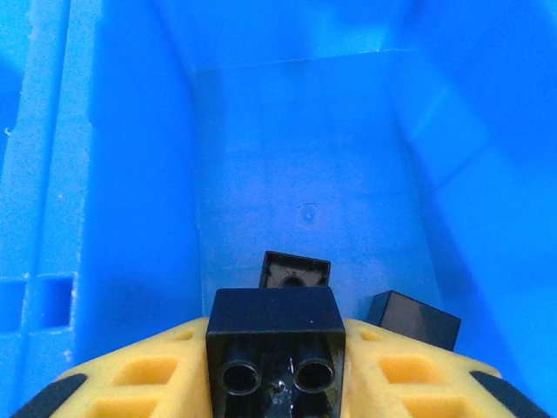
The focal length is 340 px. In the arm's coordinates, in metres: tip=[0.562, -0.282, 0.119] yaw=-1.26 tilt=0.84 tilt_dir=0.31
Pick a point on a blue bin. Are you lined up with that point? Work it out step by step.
Blue bin: at (184, 138)
Spot straight below the gripper: (276, 339)
Gap right in the image ~ -0.050 m
Gap up in the image ~ 0.107 m
Image right, in the arm's axes = (cos(yaw), sin(yaw)) = (cos(-1.26), sin(-1.26)) = (0.306, -0.952)
Image up, in the arm's axes = (-sin(yaw), cos(yaw)) = (0.952, 0.306)
Move = gap right * image right + gap up * image up = -0.050 * (0.306, -0.952) + 0.107 * (0.952, 0.306) = (0.087, 0.080) m
Target = tip + move = (0.562, -0.282) + (0.087, 0.080) = (0.649, -0.202) m
Distance to move = sqrt(0.087**2 + 0.080**2) = 0.118 m
Lined up (within 0.02 m)? 0.118 >= 0.02, so no
